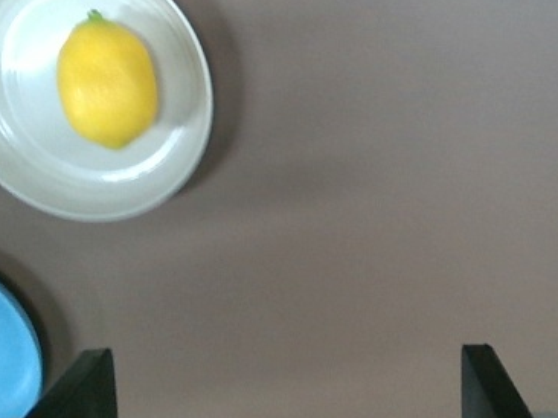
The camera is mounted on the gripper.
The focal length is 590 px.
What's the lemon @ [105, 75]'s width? Close to 7.2 cm.
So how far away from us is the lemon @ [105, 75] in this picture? I'd say 37.0 cm.
